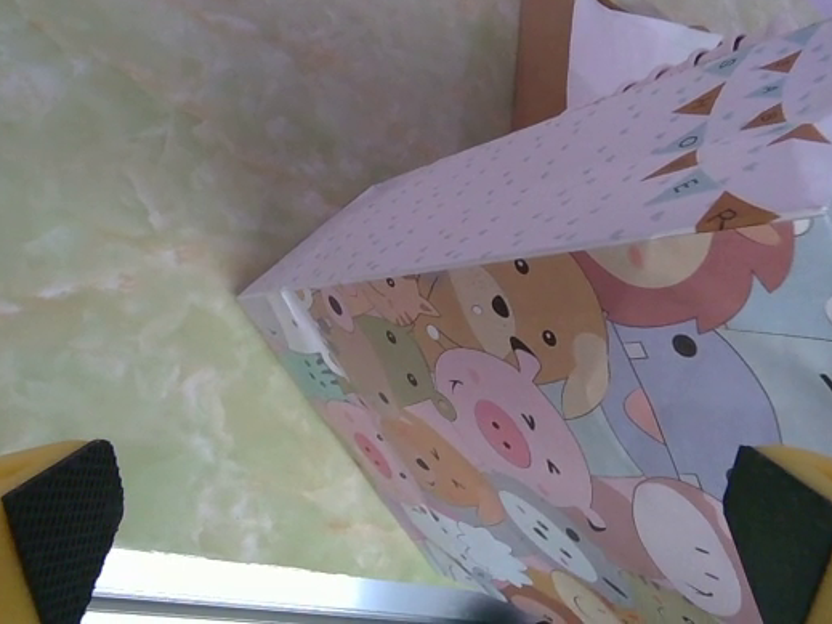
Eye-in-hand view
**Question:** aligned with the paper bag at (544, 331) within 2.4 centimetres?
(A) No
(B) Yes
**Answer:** A

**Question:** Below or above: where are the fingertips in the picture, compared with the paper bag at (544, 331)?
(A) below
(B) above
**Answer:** A

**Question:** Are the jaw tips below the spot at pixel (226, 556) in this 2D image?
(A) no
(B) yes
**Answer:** A

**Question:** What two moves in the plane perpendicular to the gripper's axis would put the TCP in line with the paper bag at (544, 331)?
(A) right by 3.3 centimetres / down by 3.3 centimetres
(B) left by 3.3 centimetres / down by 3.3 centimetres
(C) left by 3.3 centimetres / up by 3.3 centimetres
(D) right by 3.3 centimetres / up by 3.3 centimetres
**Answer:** A

